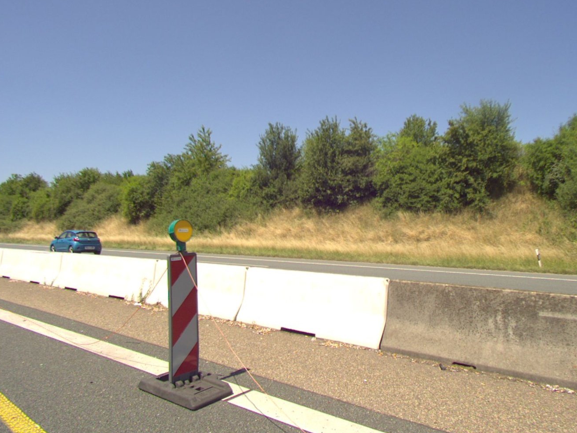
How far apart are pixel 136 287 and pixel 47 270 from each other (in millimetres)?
4177

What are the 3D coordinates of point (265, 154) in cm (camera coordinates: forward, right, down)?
(4174, -212, -569)

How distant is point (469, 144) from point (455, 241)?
7.33m

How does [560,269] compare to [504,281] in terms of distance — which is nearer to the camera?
[504,281]

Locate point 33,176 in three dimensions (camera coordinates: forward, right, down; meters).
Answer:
(79.66, -44.52, -6.92)

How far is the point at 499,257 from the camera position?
20.4 m

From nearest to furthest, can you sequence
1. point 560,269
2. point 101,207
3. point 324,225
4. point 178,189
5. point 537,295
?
1. point 537,295
2. point 560,269
3. point 324,225
4. point 178,189
5. point 101,207

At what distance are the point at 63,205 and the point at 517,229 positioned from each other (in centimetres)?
6262

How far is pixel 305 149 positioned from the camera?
42765mm

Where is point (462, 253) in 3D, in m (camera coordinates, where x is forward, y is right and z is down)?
(21.54, 8.76, 1.83)

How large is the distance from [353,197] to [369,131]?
17.9 ft

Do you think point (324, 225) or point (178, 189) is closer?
point (324, 225)

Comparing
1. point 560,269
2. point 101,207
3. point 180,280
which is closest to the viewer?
point 180,280

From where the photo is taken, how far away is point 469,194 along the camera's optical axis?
92.2 feet

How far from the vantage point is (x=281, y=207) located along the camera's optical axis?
39.2 meters

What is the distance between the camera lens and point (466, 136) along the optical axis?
2873 cm

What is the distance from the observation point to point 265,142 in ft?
136

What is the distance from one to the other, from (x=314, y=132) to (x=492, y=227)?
1697cm

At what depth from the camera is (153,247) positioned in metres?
38.6

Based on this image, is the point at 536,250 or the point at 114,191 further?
the point at 114,191

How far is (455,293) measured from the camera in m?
10.5

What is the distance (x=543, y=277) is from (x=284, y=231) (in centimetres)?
2124

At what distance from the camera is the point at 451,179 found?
29.0 m
